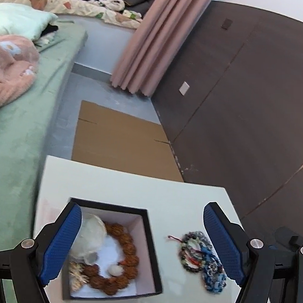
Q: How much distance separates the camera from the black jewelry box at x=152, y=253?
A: 8.1 inches
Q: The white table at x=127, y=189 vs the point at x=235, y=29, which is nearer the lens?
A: The white table at x=127, y=189
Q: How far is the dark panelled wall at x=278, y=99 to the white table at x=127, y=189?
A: 31.0 inches
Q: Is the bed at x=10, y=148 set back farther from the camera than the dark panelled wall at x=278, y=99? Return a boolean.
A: False
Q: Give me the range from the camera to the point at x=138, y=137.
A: 50.0 inches
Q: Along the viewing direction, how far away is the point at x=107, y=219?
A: 9.3 inches
